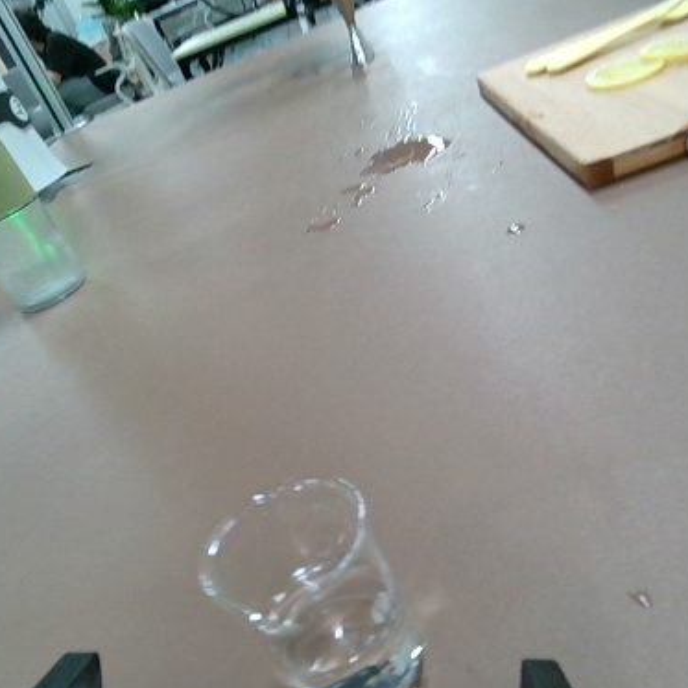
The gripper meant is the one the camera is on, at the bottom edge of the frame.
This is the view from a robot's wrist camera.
(1) How far forward along the tool axis does the cup seen at x=336, y=626 sit relative to the gripper's fingertips?
Solution: 5.2 cm
(2) How far across, left or right, is the cup seen at x=336, y=626 from the jaws?
Solution: right 0.3 cm
